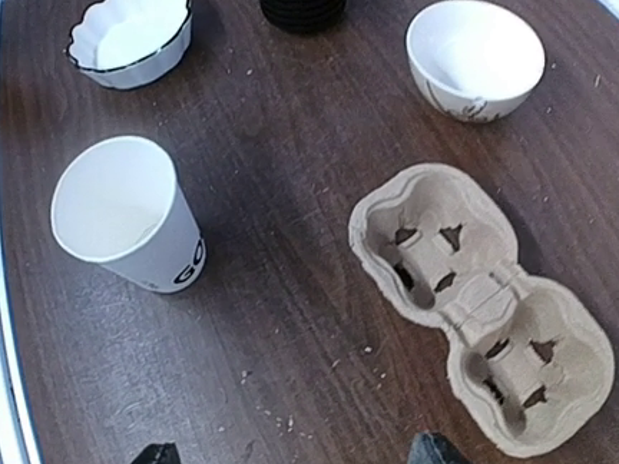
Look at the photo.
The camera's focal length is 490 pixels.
Looking at the scalloped dish located at (131, 32) and the cardboard cup carrier located at (482, 307), the camera sits closer to the cardboard cup carrier.
The actual distance between the spot at pixel (543, 98) and the cardboard cup carrier located at (482, 307) is close to 23.2 cm.
The distance from the scalloped dish located at (131, 32) to the white bowl located at (474, 56) is 36.4 cm.
The spot at pixel (599, 135) lies at roughly 39.0 cm from the camera.
The distance from the camera to the white bowl located at (474, 56) comes out to 41.0 cm.
Of the pair the spot at pixel (298, 284) and the spot at pixel (357, 110), the one farther out is the spot at pixel (357, 110).
